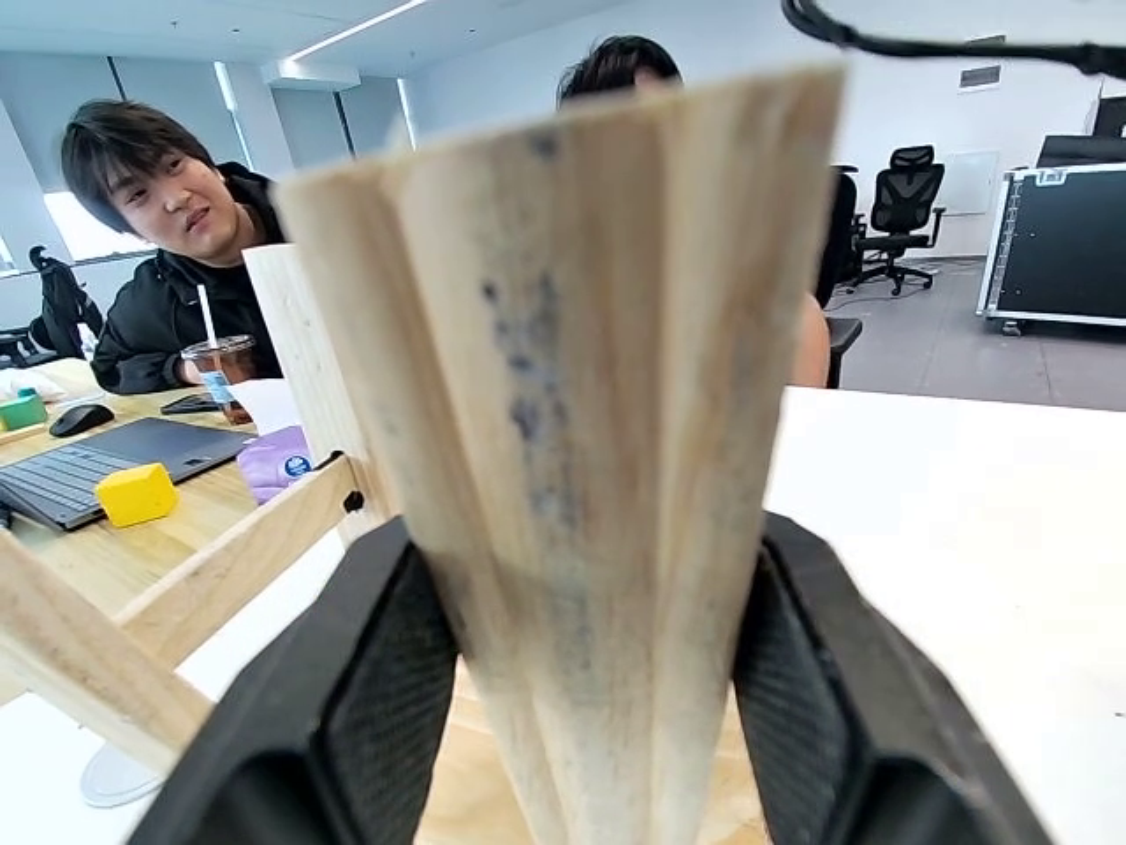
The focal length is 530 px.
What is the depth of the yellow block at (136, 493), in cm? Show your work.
Actual size ≈ 5.0 cm
Opposite edges: (130, 469), (144, 522)
Apparent size = √((144 - 130)² + (522 - 469)²) = 55 px
Distance from the camera = focal length · actual size / apparent size = 530 · 5.0 / 55 = 48.2 cm
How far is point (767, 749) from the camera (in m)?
0.068
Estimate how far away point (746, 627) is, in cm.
7.4
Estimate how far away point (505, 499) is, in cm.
6.3
